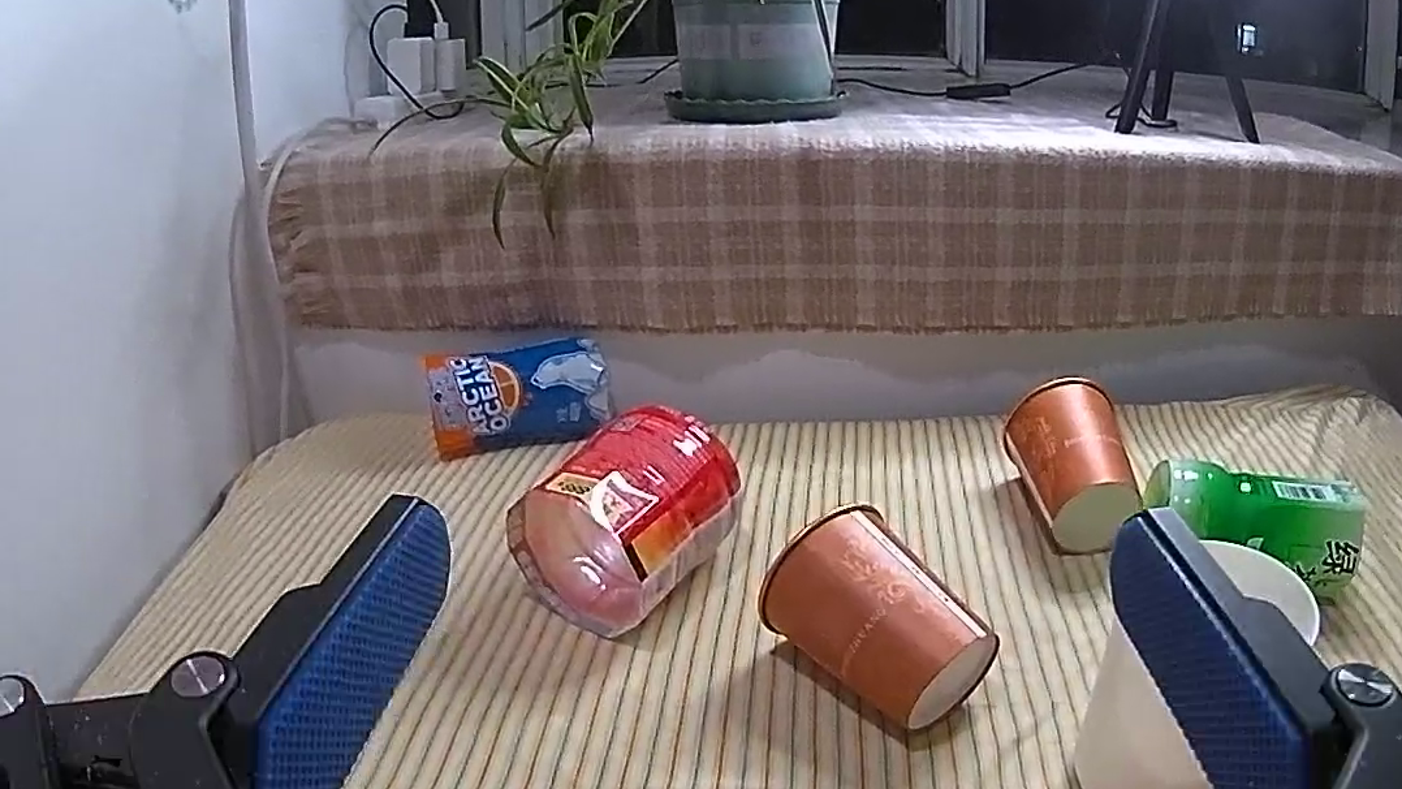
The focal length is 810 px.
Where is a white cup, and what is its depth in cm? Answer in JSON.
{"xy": [1147, 742], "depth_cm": 20.8}
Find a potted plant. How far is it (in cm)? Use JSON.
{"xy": [756, 33], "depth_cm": 57.1}
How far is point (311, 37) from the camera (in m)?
0.57
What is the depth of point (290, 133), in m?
0.56
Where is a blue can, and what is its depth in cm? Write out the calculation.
Pixel: (516, 397)
Edge pixels: (512, 347), (526, 445)
Span in pixels = √((526 − 512)² + (445 − 347)²) = 99 px
True span ≈ 6.4 cm
Depth = focal length × true span / span in pixels = 810 × 6.4 / 99 = 52.4 cm
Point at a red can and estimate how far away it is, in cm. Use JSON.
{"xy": [626, 521], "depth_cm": 32.1}
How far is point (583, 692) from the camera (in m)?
0.30
